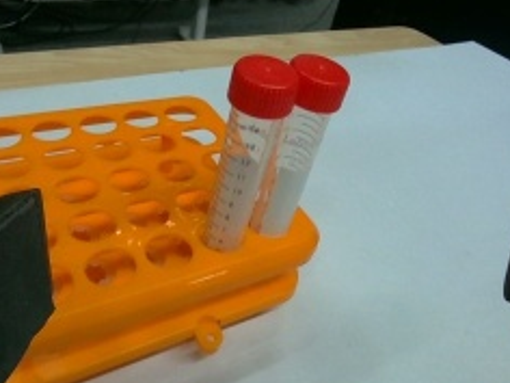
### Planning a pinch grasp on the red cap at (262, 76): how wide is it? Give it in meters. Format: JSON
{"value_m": 0.019}

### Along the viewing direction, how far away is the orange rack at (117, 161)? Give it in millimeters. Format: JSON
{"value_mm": 215}

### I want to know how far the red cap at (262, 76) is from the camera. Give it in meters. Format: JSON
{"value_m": 0.139}

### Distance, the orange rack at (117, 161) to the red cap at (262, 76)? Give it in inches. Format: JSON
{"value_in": 3.9}

